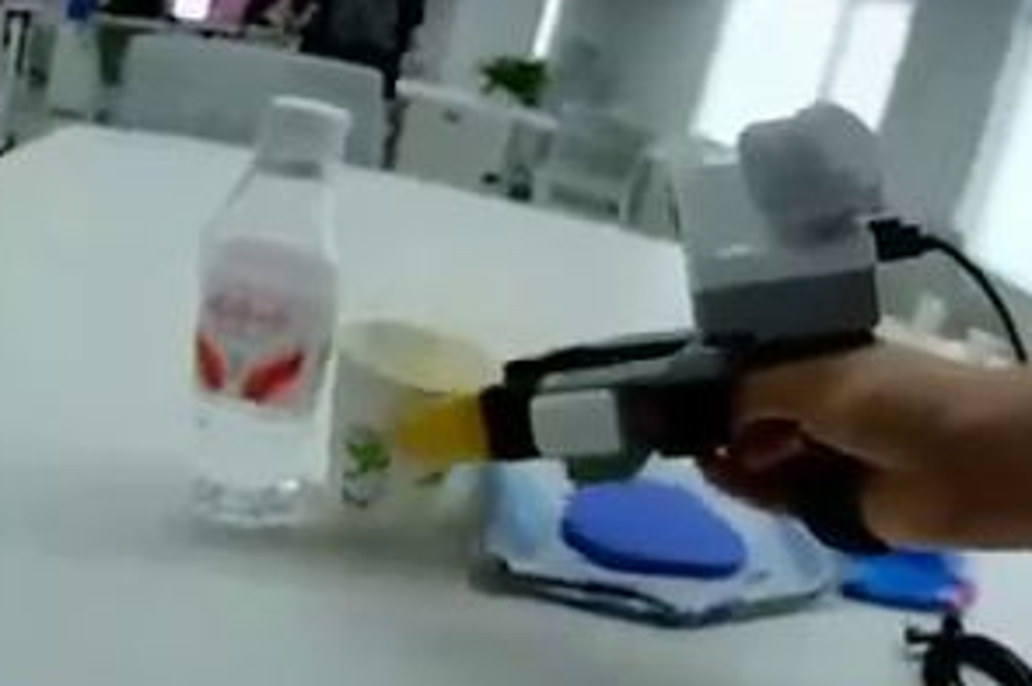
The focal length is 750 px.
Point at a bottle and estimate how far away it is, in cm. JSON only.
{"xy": [264, 250], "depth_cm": 26.0}
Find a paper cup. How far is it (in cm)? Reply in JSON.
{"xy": [397, 369], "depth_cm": 32.2}
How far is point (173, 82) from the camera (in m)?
1.077
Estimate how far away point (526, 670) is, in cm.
28.0
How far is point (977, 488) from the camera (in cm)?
17.1
